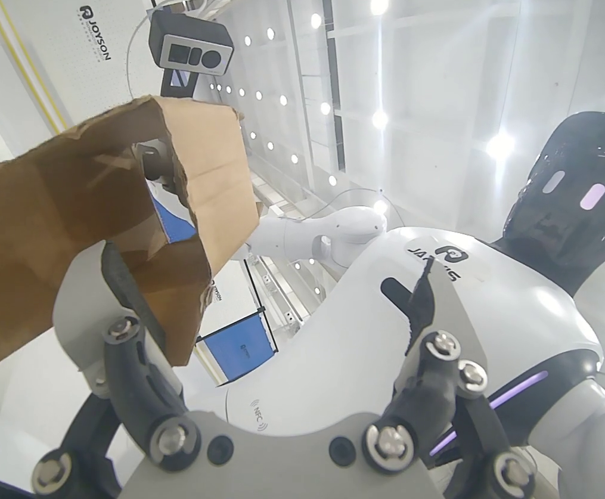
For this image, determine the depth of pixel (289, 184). approximately 24.0 feet
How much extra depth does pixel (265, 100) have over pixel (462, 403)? approximately 21.9 feet
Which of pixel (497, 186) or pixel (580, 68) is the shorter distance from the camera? pixel (580, 68)
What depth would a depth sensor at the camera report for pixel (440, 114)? approximately 13.4 feet
